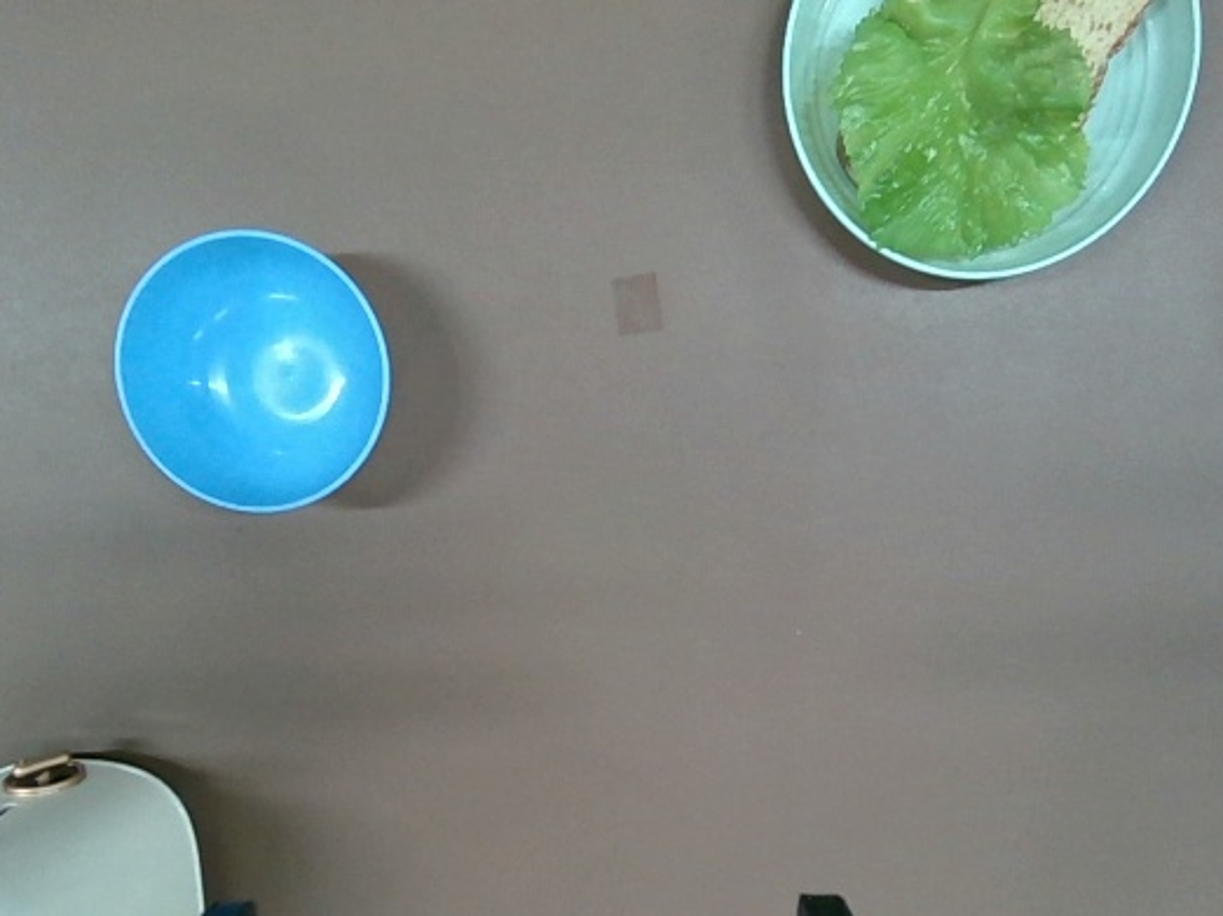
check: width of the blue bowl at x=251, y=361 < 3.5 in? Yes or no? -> no
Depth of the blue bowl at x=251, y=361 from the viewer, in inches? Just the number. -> 18.8
